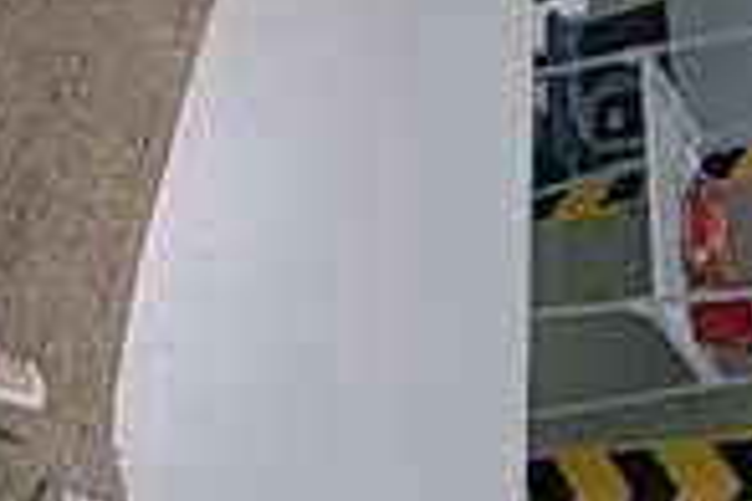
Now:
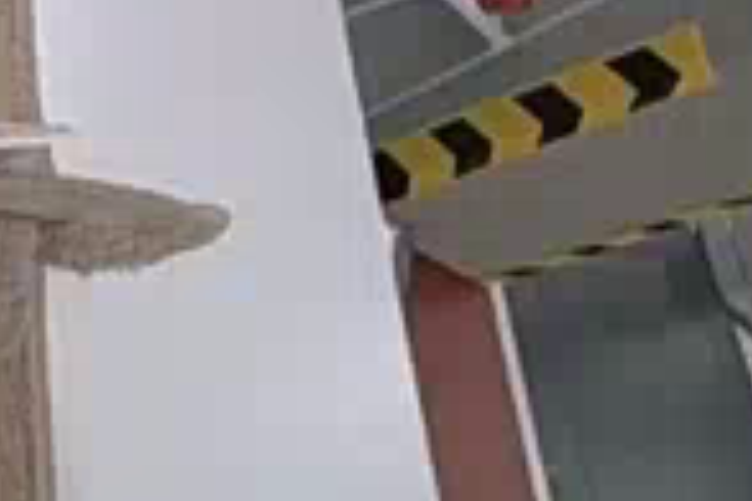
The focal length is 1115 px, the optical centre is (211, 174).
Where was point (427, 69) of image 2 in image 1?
[618, 383]
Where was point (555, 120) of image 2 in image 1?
out of view
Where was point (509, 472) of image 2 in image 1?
out of view
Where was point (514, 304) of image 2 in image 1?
out of view
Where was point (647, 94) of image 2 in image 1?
out of view
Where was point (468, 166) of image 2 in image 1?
out of view
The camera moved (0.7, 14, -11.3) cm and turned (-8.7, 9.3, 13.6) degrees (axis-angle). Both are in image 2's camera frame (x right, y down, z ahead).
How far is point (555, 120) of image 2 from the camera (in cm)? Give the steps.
Match in image 1: out of view, so can't triangulate
Depth by eye ≈ 220.3 cm
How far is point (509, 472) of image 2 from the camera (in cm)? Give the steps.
Match in image 1: out of view, so can't triangulate
Depth by eye ≈ 275.9 cm
